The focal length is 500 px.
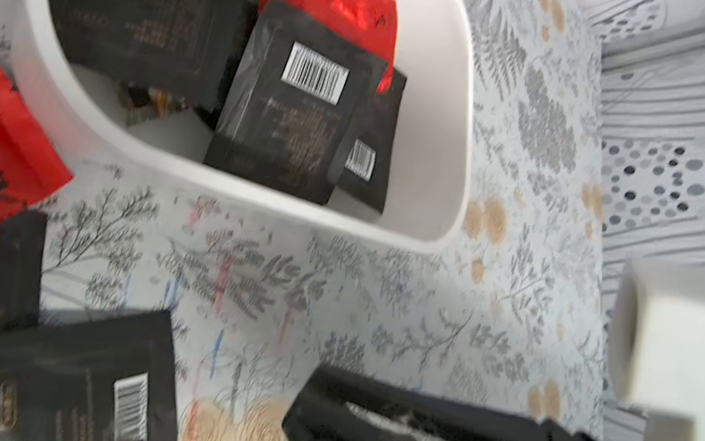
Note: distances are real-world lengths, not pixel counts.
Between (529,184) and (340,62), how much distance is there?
0.343 meters

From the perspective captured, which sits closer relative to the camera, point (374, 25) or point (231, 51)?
point (231, 51)

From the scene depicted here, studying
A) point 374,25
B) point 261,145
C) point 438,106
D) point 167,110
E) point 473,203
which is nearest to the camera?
point 167,110

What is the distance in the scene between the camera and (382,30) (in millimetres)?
273

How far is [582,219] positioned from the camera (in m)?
0.644

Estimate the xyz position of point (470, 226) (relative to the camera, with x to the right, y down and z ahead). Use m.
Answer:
(0.092, 0.002, 0.441)

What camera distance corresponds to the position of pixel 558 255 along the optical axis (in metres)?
0.582

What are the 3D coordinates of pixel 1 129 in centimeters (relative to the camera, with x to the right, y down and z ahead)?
(-12.6, -3.0, 15.8)

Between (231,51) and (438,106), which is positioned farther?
(438,106)

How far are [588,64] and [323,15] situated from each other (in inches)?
22.45

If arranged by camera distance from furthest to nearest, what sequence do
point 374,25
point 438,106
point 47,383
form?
point 438,106
point 374,25
point 47,383

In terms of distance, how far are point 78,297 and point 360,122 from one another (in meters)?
0.158

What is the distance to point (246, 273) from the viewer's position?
0.839ft

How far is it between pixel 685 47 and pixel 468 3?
437 millimetres

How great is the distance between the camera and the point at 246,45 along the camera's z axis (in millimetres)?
230

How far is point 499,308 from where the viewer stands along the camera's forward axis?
472mm

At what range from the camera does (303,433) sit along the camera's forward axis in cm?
17.7

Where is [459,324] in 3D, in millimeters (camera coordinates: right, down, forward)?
(77, 72, 417)

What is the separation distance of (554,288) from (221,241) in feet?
1.368

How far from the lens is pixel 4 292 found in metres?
0.161

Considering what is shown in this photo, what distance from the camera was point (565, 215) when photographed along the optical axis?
0.605 m

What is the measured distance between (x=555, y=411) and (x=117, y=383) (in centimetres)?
46.6

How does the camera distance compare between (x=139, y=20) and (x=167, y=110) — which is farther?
(x=167, y=110)
